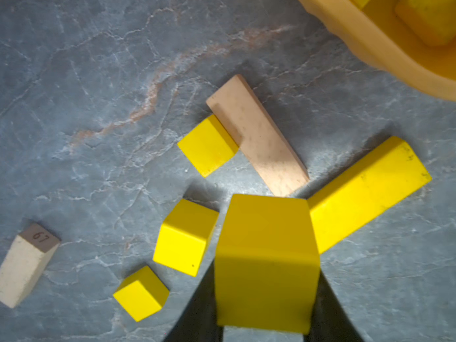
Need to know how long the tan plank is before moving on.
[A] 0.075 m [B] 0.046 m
[A]
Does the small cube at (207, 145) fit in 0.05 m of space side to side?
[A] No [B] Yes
[B]
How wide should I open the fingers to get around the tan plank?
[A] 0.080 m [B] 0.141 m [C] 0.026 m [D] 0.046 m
[C]
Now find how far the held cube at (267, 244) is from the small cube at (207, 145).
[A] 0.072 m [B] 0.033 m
[A]
